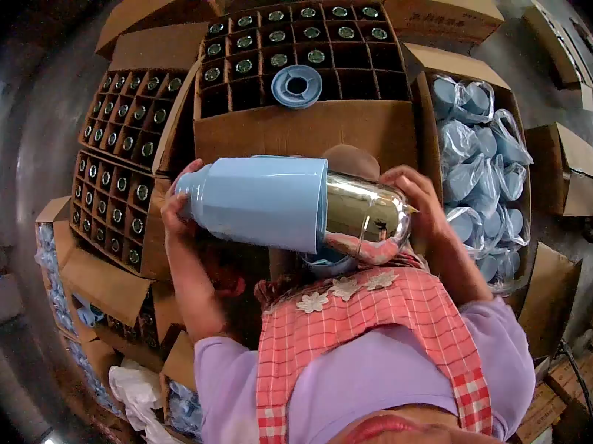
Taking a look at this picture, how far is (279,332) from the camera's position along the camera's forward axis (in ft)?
0.84

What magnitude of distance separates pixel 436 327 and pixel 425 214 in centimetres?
15.1

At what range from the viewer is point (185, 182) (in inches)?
12.85

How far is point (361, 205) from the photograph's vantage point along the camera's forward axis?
10.06 inches

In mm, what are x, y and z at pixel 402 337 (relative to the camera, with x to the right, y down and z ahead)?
(110, 120, 199)

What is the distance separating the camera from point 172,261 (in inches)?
13.82

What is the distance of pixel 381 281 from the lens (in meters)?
0.27

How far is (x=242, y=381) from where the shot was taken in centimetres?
20.9

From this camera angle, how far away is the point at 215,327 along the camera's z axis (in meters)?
0.34

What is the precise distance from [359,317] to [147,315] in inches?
32.04

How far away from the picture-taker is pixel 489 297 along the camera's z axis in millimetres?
255

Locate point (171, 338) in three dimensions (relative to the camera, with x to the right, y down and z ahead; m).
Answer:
(-0.485, 0.450, 0.708)

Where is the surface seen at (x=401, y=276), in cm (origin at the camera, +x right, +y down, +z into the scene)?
(13.5, 6.9, 26.9)

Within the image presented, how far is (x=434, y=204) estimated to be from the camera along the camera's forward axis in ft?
0.93
